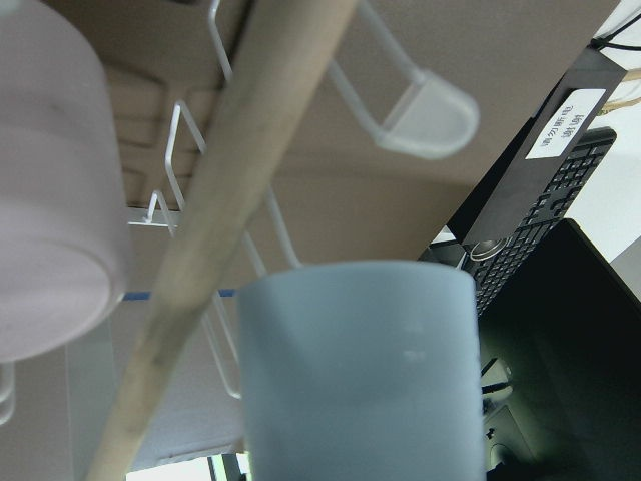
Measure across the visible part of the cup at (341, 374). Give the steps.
Real size ≈ 6.2 cm
Endpoints: (241, 379), (479, 368)
Size in pixels = √((479 − 241)² + (379 − 368)²) = 238 px
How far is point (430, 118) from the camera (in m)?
0.112
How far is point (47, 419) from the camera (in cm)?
45.6
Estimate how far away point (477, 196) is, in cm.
51.6
